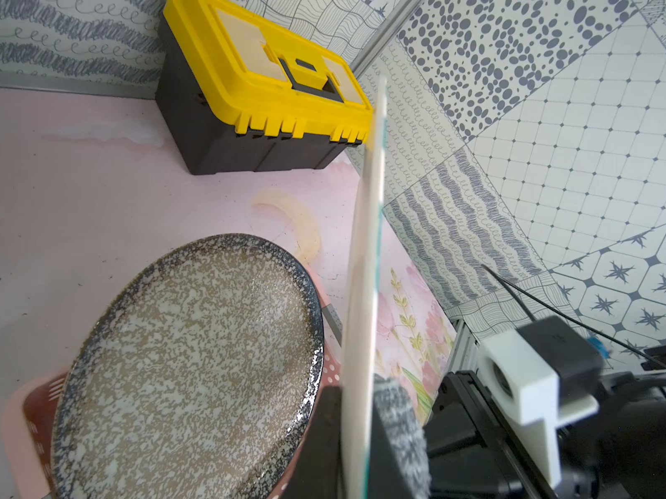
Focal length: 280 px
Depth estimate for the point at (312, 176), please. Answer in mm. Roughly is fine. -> 639 mm
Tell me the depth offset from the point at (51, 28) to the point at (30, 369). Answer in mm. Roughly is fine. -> -80 mm
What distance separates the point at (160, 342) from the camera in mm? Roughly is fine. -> 248 mm
